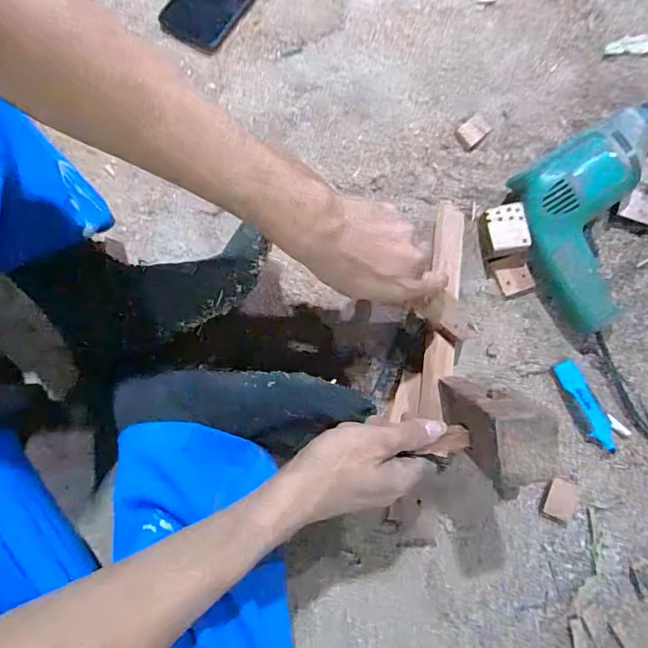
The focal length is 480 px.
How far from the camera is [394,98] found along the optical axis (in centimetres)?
55.8

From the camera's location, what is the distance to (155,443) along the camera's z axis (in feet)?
1.263

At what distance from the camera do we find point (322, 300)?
0.516 meters

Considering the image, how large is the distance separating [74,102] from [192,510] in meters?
0.297

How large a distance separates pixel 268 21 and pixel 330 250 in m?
0.395

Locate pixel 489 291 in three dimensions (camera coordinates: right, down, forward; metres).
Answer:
(0.180, -0.035, 0.517)

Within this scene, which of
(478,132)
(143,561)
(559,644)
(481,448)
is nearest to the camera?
(143,561)

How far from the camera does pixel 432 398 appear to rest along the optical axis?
1.508ft

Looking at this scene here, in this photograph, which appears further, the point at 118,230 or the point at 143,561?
the point at 118,230

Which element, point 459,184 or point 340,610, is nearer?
point 340,610

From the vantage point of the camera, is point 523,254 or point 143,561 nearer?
point 143,561

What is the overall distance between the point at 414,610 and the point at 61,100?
0.512m

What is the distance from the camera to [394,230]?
365 mm

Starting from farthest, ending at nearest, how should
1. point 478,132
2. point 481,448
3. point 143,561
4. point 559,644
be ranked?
point 478,132 > point 559,644 > point 481,448 > point 143,561

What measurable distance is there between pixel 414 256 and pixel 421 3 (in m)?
0.403

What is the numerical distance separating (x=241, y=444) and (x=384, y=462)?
127 millimetres

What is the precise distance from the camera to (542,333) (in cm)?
51.2

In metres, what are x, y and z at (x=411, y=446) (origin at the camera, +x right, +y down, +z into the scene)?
(0.068, 0.095, 0.369)

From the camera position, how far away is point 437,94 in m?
0.559

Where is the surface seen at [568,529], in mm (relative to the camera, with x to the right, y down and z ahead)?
(246, 206, 479)

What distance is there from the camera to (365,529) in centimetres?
47.3

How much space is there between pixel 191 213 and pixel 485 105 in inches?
14.27

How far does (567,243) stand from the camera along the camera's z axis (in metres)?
0.507
